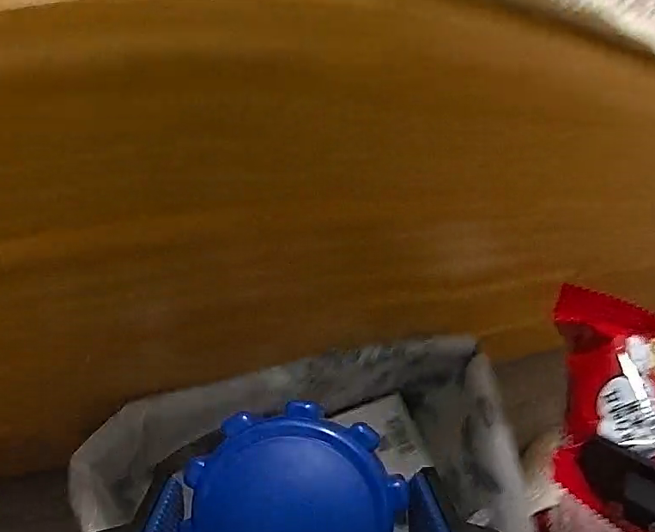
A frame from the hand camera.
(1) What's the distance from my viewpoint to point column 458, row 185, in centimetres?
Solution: around 21 cm
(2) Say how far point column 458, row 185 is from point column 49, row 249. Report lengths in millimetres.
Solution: around 152 mm
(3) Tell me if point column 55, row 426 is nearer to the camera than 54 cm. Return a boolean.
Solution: true
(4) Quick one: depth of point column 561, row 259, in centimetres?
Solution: around 32 cm
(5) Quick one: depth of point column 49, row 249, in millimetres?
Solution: around 152 mm
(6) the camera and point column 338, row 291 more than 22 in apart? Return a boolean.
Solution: false
